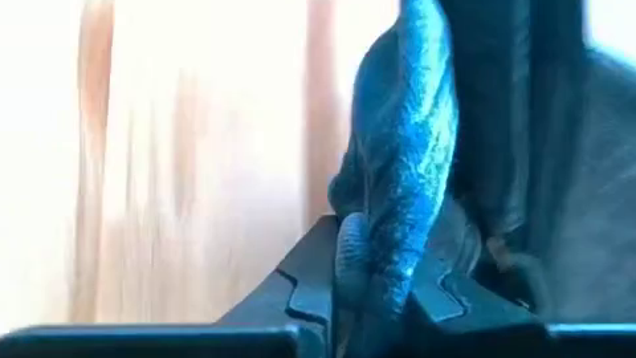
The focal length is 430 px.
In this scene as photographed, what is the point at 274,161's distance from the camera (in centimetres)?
18.9

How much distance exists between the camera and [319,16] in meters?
0.201

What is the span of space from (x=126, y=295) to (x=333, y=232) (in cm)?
12.0

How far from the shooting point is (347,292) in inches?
3.00

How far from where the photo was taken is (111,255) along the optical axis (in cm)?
17.5

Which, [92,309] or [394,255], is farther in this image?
[92,309]

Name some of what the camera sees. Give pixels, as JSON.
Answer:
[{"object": "blue cloth", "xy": [404, 206]}]

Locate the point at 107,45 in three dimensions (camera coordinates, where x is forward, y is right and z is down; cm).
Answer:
(18.7, -9.4, -5.9)

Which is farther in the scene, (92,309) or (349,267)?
(92,309)

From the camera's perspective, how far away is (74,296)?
172mm

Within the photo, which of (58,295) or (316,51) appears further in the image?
(316,51)

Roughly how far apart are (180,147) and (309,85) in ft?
0.209

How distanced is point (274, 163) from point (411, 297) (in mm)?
128

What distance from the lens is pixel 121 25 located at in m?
0.189

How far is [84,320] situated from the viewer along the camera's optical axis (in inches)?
6.72

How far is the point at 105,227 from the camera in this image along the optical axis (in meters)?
0.176

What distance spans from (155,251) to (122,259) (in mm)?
13

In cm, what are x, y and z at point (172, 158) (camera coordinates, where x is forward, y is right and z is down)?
(18.4, -6.2, -0.9)
